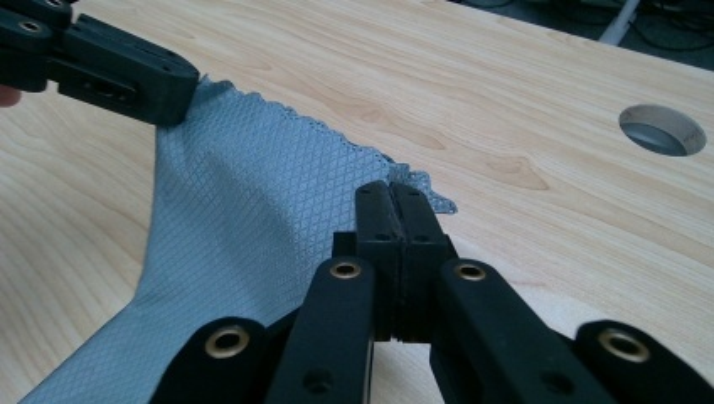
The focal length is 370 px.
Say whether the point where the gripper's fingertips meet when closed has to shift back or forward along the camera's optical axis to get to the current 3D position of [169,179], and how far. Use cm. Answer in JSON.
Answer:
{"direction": "forward", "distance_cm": 2.5}

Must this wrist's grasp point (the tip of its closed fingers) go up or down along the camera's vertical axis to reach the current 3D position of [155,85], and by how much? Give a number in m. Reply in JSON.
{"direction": "up", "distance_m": 0.048}

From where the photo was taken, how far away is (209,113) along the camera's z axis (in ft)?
0.451

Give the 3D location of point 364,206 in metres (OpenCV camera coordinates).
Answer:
(0.002, 0.001, 0.093)

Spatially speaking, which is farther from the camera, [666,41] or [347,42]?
[666,41]

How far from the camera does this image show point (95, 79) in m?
0.118

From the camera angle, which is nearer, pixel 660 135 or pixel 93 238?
pixel 93 238

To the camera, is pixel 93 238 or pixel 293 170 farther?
pixel 93 238

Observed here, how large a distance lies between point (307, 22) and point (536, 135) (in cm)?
23.3

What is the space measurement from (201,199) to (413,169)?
0.136m

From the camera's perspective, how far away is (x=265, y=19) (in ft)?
1.165

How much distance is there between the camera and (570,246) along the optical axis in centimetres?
19.4

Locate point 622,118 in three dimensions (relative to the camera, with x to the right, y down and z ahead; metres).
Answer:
(0.187, -0.059, 0.256)

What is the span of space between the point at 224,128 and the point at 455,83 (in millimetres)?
203

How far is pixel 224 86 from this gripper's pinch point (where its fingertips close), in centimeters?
8.1

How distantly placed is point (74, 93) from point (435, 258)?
130 millimetres

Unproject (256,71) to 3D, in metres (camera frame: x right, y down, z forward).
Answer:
(-0.083, -0.108, 0.304)

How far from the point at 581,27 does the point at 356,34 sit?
163.0 cm

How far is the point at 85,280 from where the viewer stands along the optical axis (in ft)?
0.654

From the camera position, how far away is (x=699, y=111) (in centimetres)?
24.8

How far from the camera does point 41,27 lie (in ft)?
0.356

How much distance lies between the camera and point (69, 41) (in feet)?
0.370

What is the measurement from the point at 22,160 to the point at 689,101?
1.548 ft

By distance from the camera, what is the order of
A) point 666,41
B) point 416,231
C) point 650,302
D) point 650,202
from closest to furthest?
point 416,231 → point 650,302 → point 650,202 → point 666,41

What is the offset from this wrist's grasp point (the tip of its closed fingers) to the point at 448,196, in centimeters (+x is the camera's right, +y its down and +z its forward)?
(4.6, -1.0, 10.6)

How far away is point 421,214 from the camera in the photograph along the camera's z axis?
0.090m

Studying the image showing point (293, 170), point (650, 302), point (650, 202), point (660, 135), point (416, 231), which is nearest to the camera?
point (416, 231)
